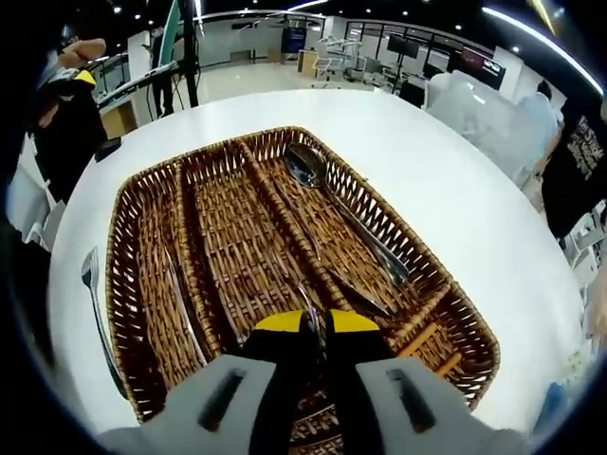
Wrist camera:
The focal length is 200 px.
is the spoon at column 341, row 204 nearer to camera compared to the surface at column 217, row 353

no

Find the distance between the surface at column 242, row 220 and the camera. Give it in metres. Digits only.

0.196

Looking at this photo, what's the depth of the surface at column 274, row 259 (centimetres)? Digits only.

17.2

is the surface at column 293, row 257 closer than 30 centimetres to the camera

yes

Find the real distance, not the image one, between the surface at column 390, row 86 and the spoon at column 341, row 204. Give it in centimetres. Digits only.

488.8

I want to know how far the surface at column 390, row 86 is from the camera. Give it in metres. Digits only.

3.607

